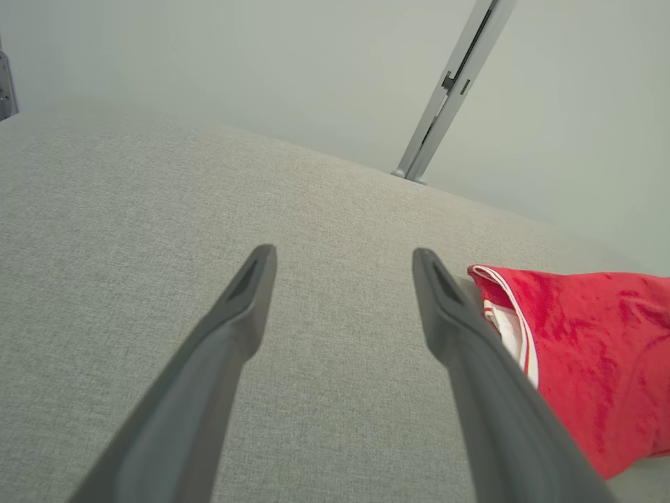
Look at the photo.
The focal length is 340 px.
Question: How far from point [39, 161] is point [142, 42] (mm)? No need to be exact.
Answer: 560

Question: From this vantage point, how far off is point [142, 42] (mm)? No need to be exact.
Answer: 702

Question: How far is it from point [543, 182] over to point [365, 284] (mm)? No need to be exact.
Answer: 842

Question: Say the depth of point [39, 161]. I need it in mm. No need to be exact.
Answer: 305

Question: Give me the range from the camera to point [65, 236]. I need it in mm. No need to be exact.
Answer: 251

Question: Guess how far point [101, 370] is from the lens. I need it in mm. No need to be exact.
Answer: 199

